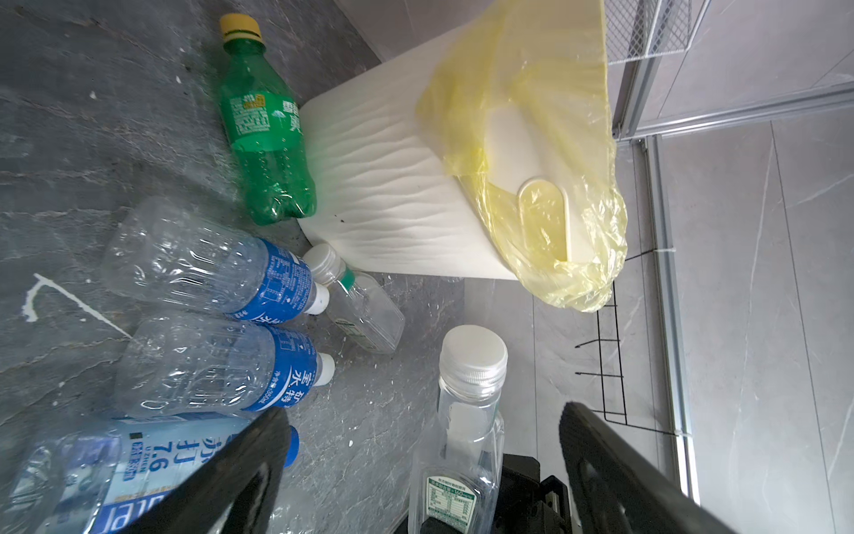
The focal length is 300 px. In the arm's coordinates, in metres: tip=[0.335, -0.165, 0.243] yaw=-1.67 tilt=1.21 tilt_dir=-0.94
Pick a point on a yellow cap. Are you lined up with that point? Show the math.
Yellow cap: pixel (238, 26)
Spot straight below the gripper: (140, 379)
Gap right in the picture: about 0.022 m
Gap up in the picture: about 0.253 m
Picture right, in the arm's axes = (cos(yaw), sin(yaw)) = (cos(-1.67), sin(-1.67)) = (-0.099, -0.995)
Picture up, in the arm's axes = (-sin(yaw), cos(yaw)) = (0.995, -0.099)
Move = gap right * picture right + gap up * picture up = 0.022 * (-0.099, -0.995) + 0.253 * (0.995, -0.099) = (0.250, -0.047) m
Goal = tip + move = (0.335, -0.165) + (0.250, -0.047) = (0.585, -0.212) m
Distance to move = sqrt(0.250^2 + (-0.047)^2) = 0.254 m
Lined up (within 0.02 m)? 0.254 >= 0.02, so no
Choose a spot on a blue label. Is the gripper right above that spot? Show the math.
Blue label: pixel (277, 305)
Spot straight below the gripper: (140, 379)
Gap right in the picture: about 0.074 m
Gap up in the picture: about 0.044 m
Picture right, in the arm's axes = (cos(yaw), sin(yaw)) = (cos(-1.67), sin(-1.67)) = (-0.099, -0.995)
Picture up, in the arm's axes = (-sin(yaw), cos(yaw)) = (0.995, -0.099)
Move = gap right * picture right + gap up * picture up = 0.074 * (-0.099, -0.995) + 0.044 * (0.995, -0.099) = (0.036, -0.078) m
Goal = tip + move = (0.335, -0.165) + (0.036, -0.078) = (0.371, -0.243) m
Distance to move = sqrt(0.036^2 + (-0.078)^2) = 0.086 m
Lined up (within 0.02 m)? 0.086 >= 0.02, so no
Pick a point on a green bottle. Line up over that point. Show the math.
Green bottle: pixel (256, 99)
Spot straight below the gripper: (140, 379)
Gap right in the picture: about 0.037 m
Gap up in the picture: about 0.195 m
Picture right, in the arm's axes = (cos(yaw), sin(yaw)) = (cos(-1.67), sin(-1.67)) = (-0.099, -0.995)
Picture up, in the arm's axes = (-sin(yaw), cos(yaw)) = (0.995, -0.099)
Move = gap right * picture right + gap up * picture up = 0.037 * (-0.099, -0.995) + 0.195 * (0.995, -0.099) = (0.190, -0.056) m
Goal = tip + move = (0.335, -0.165) + (0.190, -0.056) = (0.525, -0.221) m
Distance to move = sqrt(0.190^2 + (-0.056)^2) = 0.198 m
Lined up already (within 0.02 m)? 0.198 >= 0.02, so no
